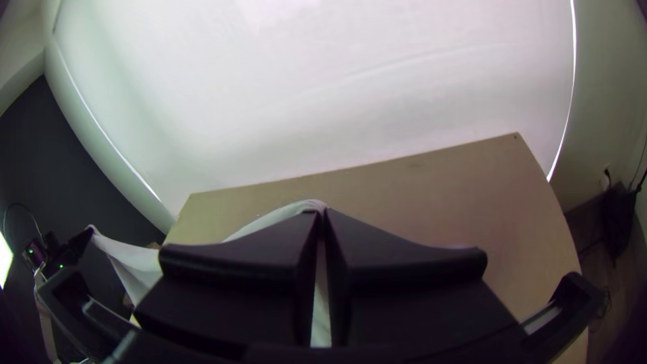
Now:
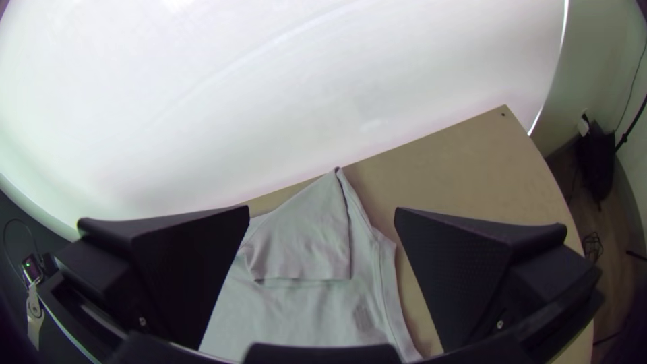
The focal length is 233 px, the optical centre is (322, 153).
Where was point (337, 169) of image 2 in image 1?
[406, 158]
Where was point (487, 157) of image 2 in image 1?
[499, 159]
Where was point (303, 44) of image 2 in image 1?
[403, 76]
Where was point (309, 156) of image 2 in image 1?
[389, 147]
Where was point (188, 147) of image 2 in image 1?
[315, 121]
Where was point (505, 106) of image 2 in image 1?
[517, 134]
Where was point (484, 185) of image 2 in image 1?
[495, 173]
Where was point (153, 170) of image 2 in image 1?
[277, 133]
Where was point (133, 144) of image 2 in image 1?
[274, 108]
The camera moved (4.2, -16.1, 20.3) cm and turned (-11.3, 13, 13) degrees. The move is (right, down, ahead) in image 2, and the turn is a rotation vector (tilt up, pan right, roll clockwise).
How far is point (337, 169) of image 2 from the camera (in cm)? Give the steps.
In image 1: (406, 158)
Lens distortion: small
With the camera's turn undone = (406, 158) rotated by (11.3, -13, -13) degrees = (345, 100)
Parallax in y = 100 - 169 = -69 px
Pixels from centre = 100 - 153 = -53 px
Depth = (focal length · move down - pixels from centre · move ahead) / parallax = (233 · (-16.1) - (-53) · 20.3) / (-69) = (-3751.3 - (-1075.9)) / (-69) = -2675.4 / (-69) = 38.8 cm
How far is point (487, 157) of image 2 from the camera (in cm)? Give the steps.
In image 1: (499, 159)
Lens distortion: too large to triangulate
Depth by eye ≈ 27.9 cm
